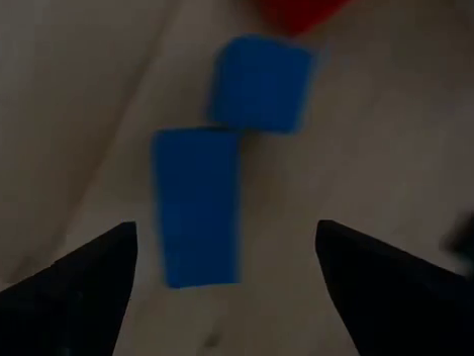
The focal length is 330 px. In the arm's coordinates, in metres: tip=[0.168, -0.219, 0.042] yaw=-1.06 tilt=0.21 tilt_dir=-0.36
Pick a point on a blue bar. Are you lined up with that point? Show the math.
Blue bar: pixel (196, 206)
Going straight down, the gripper lands at: (216, 215)
Gap right in the image ≈ -0.007 m
Gap up in the image ≈ 0.004 m
Image right, in the arm's axes = (cos(yaw), sin(yaw)) = (cos(-1.06), sin(-1.06)) = (0.489, -0.872)
Image up, in the arm's axes = (-sin(yaw), cos(yaw)) = (0.872, 0.489)
Move = gap right × image right + gap up × image up = -0.007 × (0.489, -0.872) + 0.004 × (0.872, 0.489) = (0.000, 0.008) m
Goal = tip + move = (0.168, -0.219) + (0.000, 0.008) = (0.168, -0.211) m
Distance to move = √(0.000² + 0.008²) = 0.008 m
Lined up (within 0.02 m)? 0.008 < 0.02, so yes
